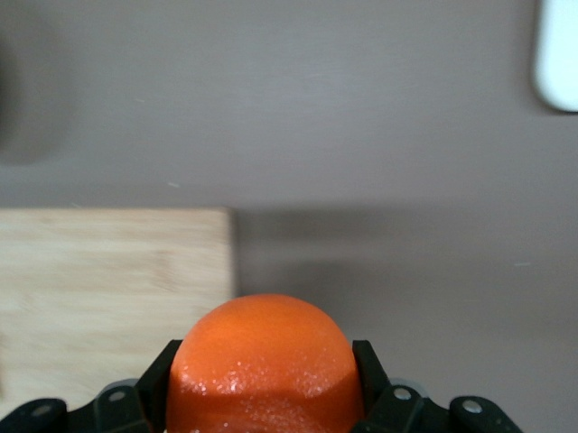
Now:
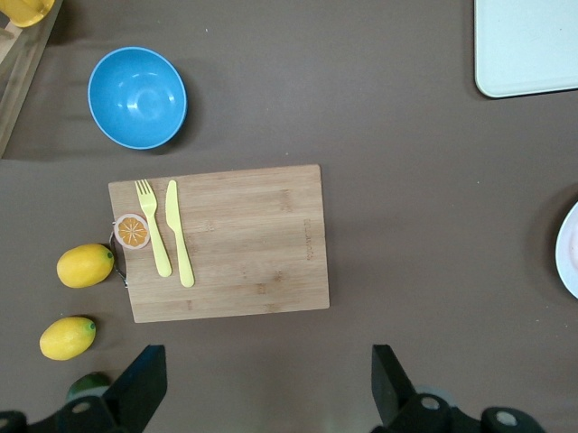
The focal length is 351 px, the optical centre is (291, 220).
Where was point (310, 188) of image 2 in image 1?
[208, 252]
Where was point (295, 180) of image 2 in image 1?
[181, 236]
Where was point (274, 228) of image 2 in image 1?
[141, 317]
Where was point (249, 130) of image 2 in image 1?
[106, 137]
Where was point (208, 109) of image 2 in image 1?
[31, 92]
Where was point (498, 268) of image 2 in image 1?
[541, 416]
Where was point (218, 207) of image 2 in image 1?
[41, 270]
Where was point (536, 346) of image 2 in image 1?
out of view
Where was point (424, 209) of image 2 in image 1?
[418, 305]
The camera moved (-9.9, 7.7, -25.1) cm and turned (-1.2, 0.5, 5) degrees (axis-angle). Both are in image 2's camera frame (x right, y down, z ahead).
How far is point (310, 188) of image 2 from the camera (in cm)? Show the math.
Match in image 1: (208, 252)
Lens distortion: small
With the camera's turn undone = (208, 252) rotated by (1.2, -0.5, -5) degrees = (208, 252)
Disparity in x = 208 - 310 = -102 px
Pixels from centre = 208 - 291 = -83 px
Depth = (focal length * move right - pixels from centre * move ahead) / disparity = (351 * (-9.9) - (-83) * (-25.1)) / (-102) = (-3474.9 - 2083.3) / (-102) = -5558.2 / (-102) = 54.5 cm
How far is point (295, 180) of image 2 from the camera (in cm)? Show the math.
Match in image 1: (181, 236)
Lens distortion: small
With the camera's turn undone = (181, 236) rotated by (1.2, -0.5, -5) degrees = (179, 238)
Disparity in x = 179 - 295 = -116 px
Pixels from centre = 179 - 291 = -112 px
Depth = (focal length * move right - pixels from centre * move ahead) / disparity = (351 * (-9.9) - (-112) * (-25.1)) / (-116) = (-3474.9 - 2811.2) / (-116) = -6286.1 / (-116) = 54.2 cm
